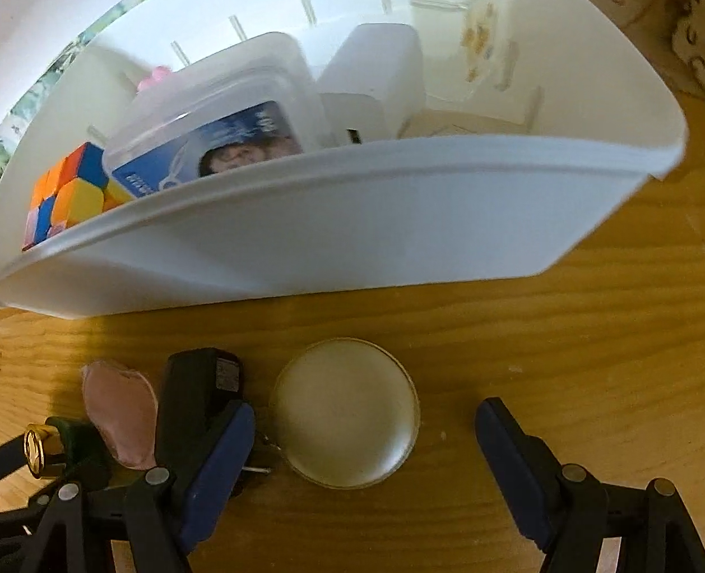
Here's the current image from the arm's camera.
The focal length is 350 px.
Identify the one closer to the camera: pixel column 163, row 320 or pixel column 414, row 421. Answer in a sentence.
Depth-wise, of pixel column 163, row 320 and pixel column 414, row 421, the nearer is pixel column 414, row 421.
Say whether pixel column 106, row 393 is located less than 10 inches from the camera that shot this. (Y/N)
Y.
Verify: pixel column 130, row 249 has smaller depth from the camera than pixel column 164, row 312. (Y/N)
Y.
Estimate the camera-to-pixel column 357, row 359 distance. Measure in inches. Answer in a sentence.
Seen from the camera, pixel column 357, row 359 lies at a depth of 4.4 inches.
